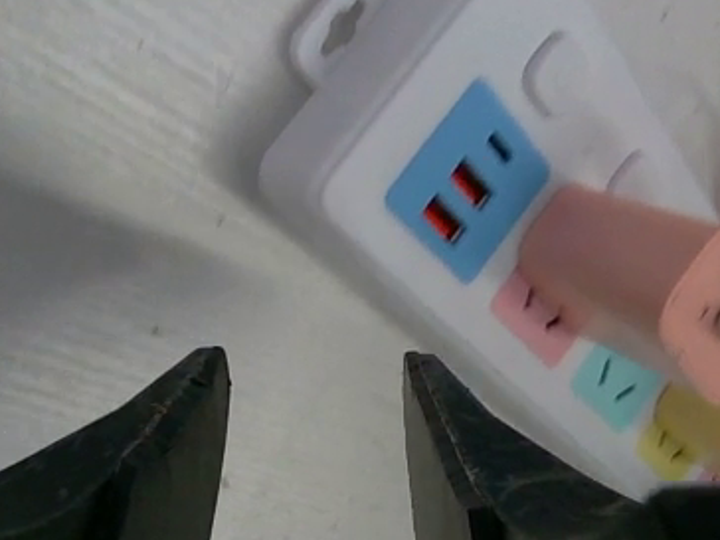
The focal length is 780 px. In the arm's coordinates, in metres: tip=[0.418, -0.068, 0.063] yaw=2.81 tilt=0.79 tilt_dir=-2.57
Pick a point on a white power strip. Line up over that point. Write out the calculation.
White power strip: at (477, 91)
Spot straight below the gripper: (221, 307)
Offset right in the picture ~ 0.046 m
Offset up in the picture ~ 0.050 m
Picture right, in the arm's axes = (cos(yaw), sin(yaw)) = (cos(2.81), sin(2.81)) = (-0.946, 0.326)
Picture up, in the arm's axes = (-sin(yaw), cos(yaw)) = (-0.326, -0.946)
Move = offset right * picture right + offset up * picture up = 0.046 * (-0.946, 0.326) + 0.050 * (-0.326, -0.946) = (-0.060, -0.032) m
New position = tip + move = (0.418, -0.068) + (-0.060, -0.032) = (0.358, -0.100) m
Distance to move = sqrt((-0.060)**2 + (-0.032)**2) = 0.068 m
Lined up before moving (within 0.02 m)? 0.068 >= 0.02, so no
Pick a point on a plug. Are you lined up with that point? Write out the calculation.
Plug: at (643, 275)
Spot straight below the gripper: (221, 307)
Offset right in the picture ~ 0.065 m
Offset up in the picture ~ 0.014 m
Picture right, in the arm's axes = (cos(yaw), sin(yaw)) = (cos(2.81), sin(2.81)) = (-0.946, 0.326)
Picture up, in the arm's axes = (-sin(yaw), cos(yaw)) = (-0.326, -0.946)
Move = offset right * picture right + offset up * picture up = 0.065 * (-0.946, 0.326) + 0.014 * (-0.326, -0.946) = (-0.066, 0.008) m
New position = tip + move = (0.418, -0.068) + (-0.066, 0.008) = (0.352, -0.060) m
Distance to move = sqrt((-0.066)**2 + 0.008**2) = 0.066 m
Lined up (within 0.02 m)? 0.066 >= 0.02, so no
